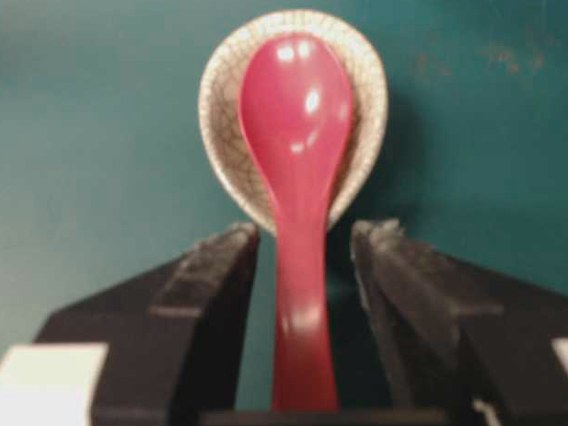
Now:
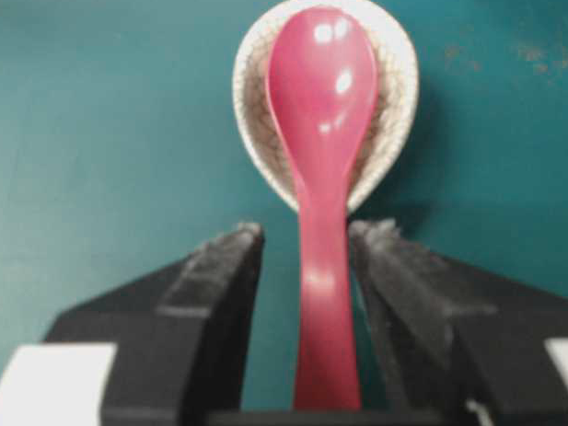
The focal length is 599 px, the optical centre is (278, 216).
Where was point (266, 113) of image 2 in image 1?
[236, 137]
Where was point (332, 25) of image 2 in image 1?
[298, 47]
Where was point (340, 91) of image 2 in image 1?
[309, 110]
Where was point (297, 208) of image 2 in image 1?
[273, 230]
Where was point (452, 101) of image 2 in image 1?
[426, 109]
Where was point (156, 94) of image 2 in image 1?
[126, 127]
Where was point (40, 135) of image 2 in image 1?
[10, 179]
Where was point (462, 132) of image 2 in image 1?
[439, 140]
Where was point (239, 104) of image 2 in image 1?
[206, 130]
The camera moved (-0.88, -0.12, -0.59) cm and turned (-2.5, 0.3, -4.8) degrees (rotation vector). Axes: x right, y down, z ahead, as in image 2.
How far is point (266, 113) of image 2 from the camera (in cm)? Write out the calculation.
Same point in image 1: (236, 137)
Lens distortion: small
Corrected for the turn = (236, 137) rotated by (2.5, -0.3, 4.8) degrees = (240, 107)
Shift in x = 240 - 266 = -26 px
Pixels from centre = 240 - 278 = -38 px
Depth = (focal length · move right - pixels from centre · move ahead) / shift = (599 · (-0.88) - (-38) · (-0.59)) / (-26) = (-527.12 - 22.42) / (-26) = -549.54 / (-26) = 21.1 cm
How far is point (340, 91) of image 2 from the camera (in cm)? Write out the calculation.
Same point in image 1: (309, 110)
Lens distortion: small
Corrected for the turn = (309, 110) rotated by (2.5, -0.3, 4.8) degrees = (316, 86)
Shift in x = 316 - 340 = -24 px
Pixels from centre = 316 - 278 = 38 px
Depth = (focal length · move right - pixels from centre · move ahead) / shift = (599 · (-0.88) - 38 · (-0.59)) / (-24) = (-527.12 - (-22.42)) / (-24) = -504.7 / (-24) = 21.0 cm
